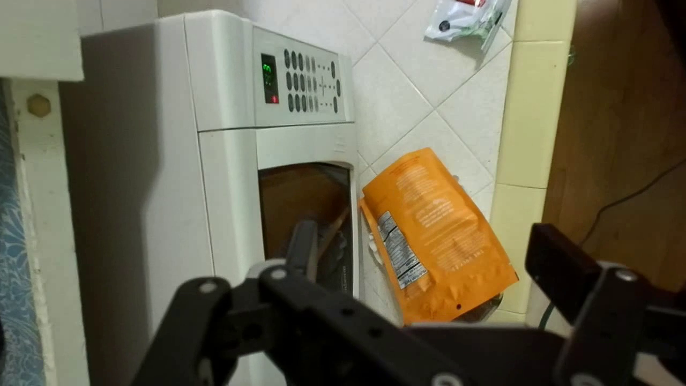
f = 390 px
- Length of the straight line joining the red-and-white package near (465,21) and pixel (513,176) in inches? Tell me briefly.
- Approximately 7 inches.
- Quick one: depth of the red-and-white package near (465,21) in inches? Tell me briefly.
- 17 inches, roughly.
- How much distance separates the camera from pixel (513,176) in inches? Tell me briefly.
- Roughly 18 inches from the viewpoint.
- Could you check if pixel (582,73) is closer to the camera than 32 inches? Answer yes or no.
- No.
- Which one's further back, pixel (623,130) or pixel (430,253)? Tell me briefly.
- The farther one is pixel (623,130).
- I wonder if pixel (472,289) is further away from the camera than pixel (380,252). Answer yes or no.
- No.
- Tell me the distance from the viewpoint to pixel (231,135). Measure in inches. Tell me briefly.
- 11 inches from the camera.
